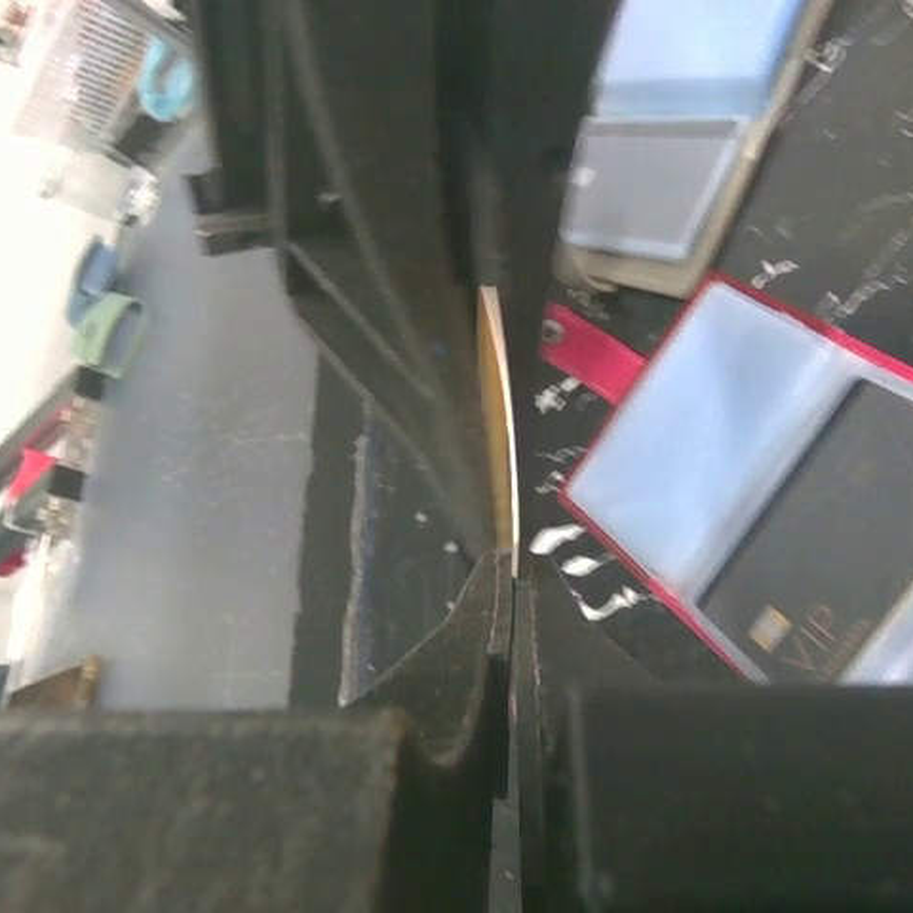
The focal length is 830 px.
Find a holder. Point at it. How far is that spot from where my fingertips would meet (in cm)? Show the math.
Where the fingertips would meet: pixel (517, 571), depth ≈ 14.9 cm
Holder: pixel (674, 428), depth ≈ 28.5 cm
Ahead = object depth - fingertip depth = 28.5 - 14.9 = 13.6 cm
Right of the fingertips ≈ 5.2 cm
Down from the fingertips ≈ -3.1 cm
Distance = √(ahead² + right² + down²) = √(13.6² + 5.2² + (-3.1)²) = 14.9 cm
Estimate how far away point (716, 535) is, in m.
0.261
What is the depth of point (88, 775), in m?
0.032
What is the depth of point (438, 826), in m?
0.049
